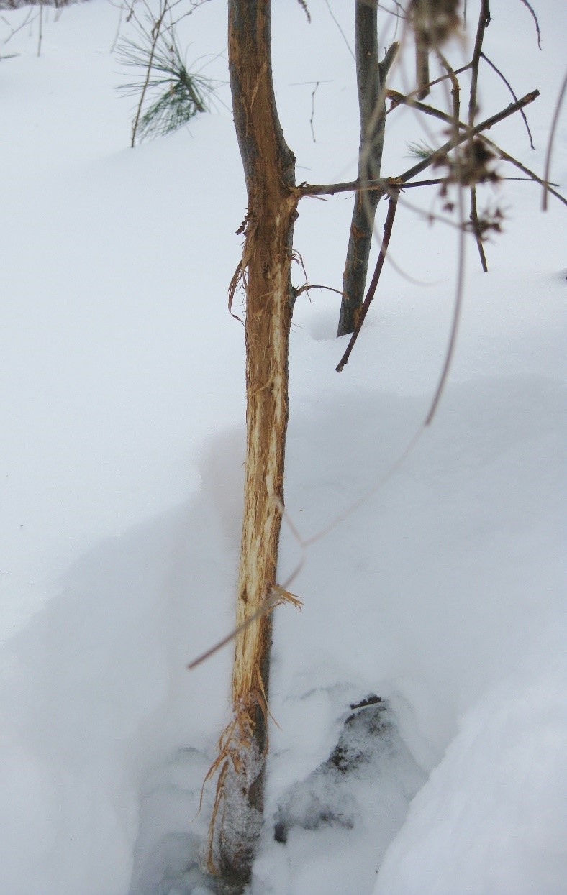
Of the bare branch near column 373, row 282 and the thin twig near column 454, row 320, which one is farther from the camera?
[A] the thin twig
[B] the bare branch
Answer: [B] the bare branch
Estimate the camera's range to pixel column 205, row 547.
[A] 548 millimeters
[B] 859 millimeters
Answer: [B] 859 millimeters
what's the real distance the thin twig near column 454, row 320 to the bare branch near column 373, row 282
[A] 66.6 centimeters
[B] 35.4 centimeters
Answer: [B] 35.4 centimeters
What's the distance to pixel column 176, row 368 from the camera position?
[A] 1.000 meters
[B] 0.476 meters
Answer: [A] 1.000 meters
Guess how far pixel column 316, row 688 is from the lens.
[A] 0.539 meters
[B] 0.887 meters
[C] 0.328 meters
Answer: [B] 0.887 meters
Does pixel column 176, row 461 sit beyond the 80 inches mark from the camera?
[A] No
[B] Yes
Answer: [A] No
